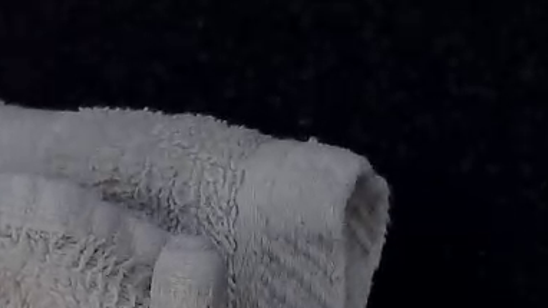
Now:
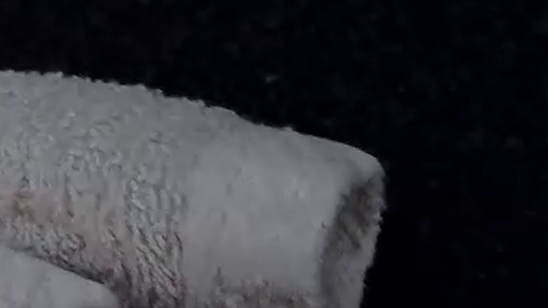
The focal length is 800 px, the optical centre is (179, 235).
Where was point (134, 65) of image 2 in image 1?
[196, 110]
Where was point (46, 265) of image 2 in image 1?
moved
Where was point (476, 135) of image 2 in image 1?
[466, 165]
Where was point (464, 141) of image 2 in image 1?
[456, 170]
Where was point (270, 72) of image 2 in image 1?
[304, 116]
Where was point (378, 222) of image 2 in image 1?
[386, 234]
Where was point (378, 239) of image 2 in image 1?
[388, 248]
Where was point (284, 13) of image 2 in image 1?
[315, 68]
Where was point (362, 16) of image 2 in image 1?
[377, 70]
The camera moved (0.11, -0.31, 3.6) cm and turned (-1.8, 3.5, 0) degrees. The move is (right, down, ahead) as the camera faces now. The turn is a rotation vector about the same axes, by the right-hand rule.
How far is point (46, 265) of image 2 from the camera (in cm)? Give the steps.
In image 1: it moved, so can't triangulate
Depth ~ 10.6 cm
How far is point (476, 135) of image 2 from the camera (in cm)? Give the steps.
In image 1: (466, 165)
Lens distortion: too large to triangulate
Depth ~ 12.1 cm
